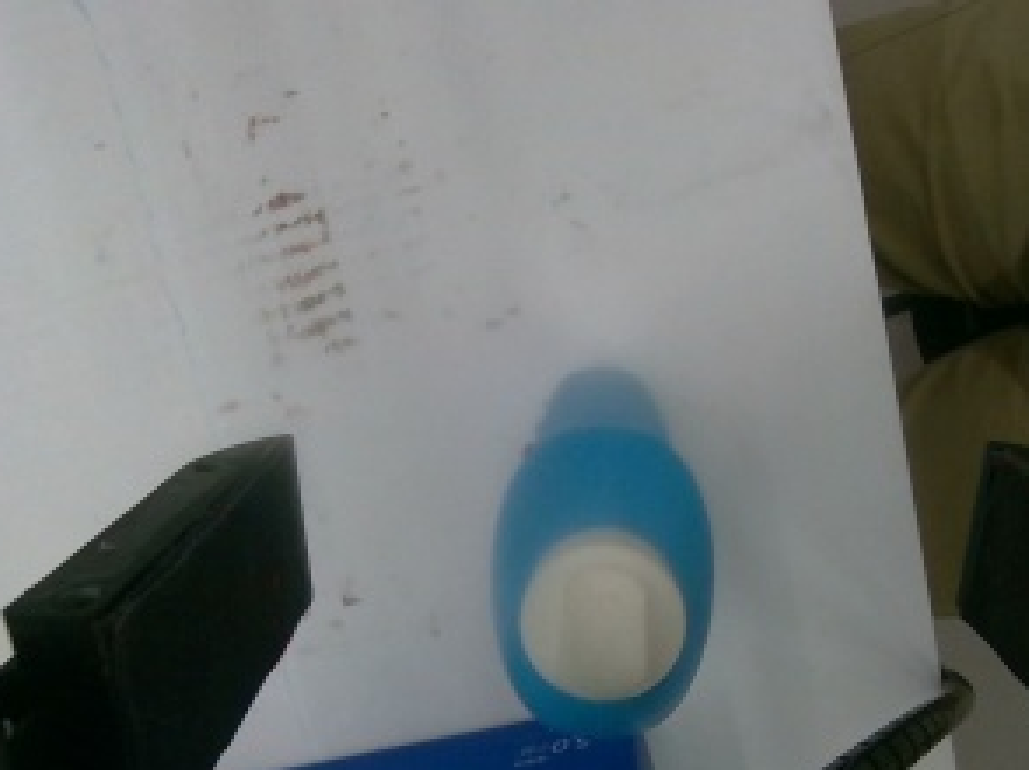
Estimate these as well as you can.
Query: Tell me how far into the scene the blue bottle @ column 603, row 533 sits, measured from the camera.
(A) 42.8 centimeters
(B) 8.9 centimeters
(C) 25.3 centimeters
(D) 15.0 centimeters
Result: D
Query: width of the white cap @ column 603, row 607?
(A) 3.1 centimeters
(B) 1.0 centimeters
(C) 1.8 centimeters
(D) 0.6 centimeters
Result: A
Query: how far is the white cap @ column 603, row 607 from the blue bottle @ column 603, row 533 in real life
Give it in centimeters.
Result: 1.5 centimeters
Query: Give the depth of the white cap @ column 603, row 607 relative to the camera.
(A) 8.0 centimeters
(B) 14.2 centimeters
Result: B
